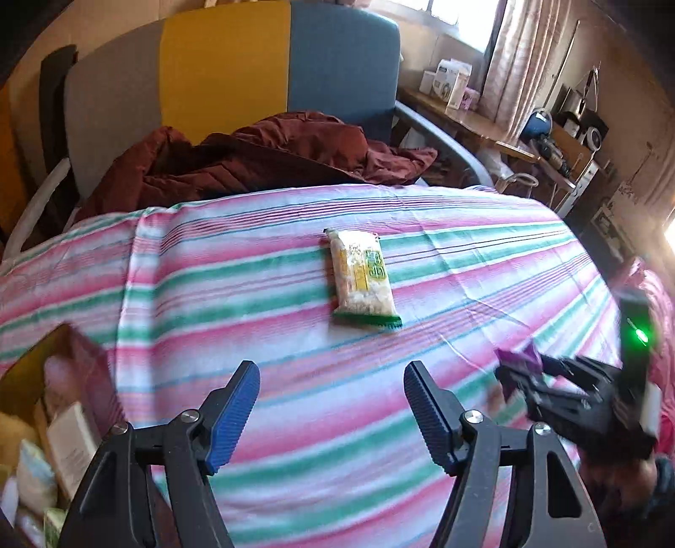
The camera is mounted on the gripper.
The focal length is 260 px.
Would choosing the purple packet at (521, 358) be an error if the request was for whichever of the purple packet at (521, 358) and the yellow-green snack packet at (362, 278) is further left in the image?
a) no
b) yes

b)

In a mirror-image copy of the picture, is the yellow-green snack packet at (362, 278) farther right than the purple packet at (521, 358)?
a) no
b) yes

b)

